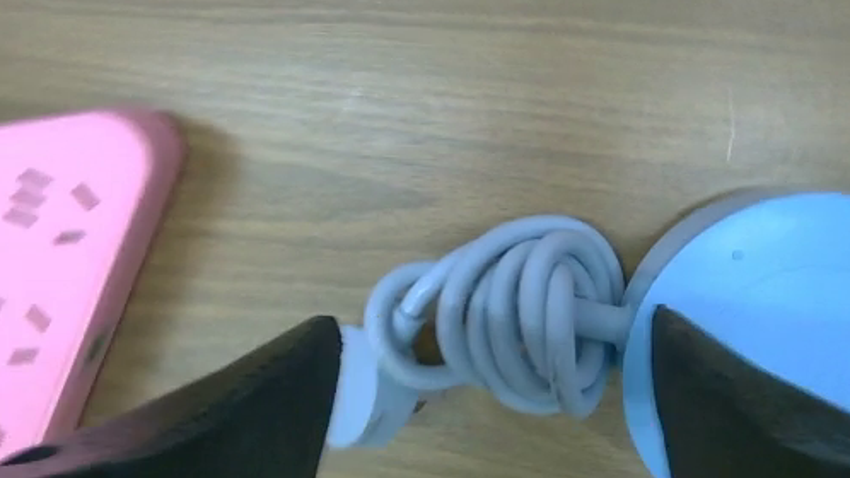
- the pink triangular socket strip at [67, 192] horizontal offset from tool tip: Left: 12.0 centimetres.
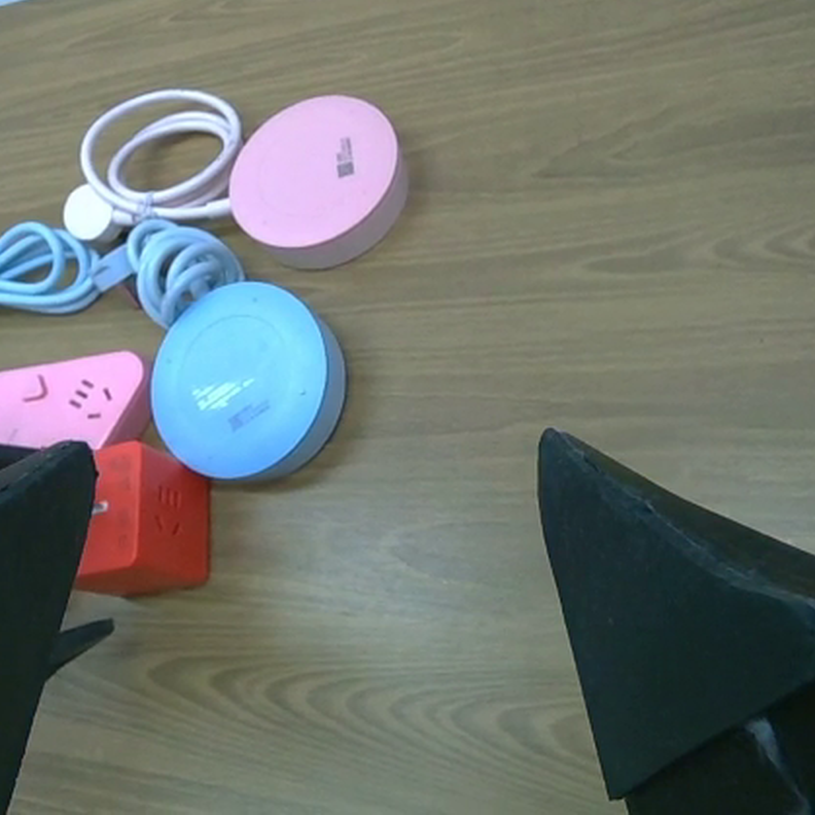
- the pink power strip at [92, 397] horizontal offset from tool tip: Left: 12.9 centimetres.
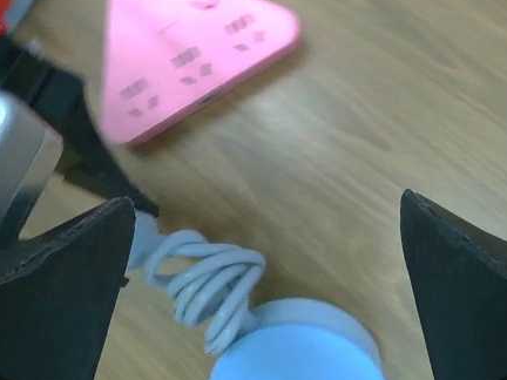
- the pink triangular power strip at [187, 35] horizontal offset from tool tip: Left: 5.7 centimetres.
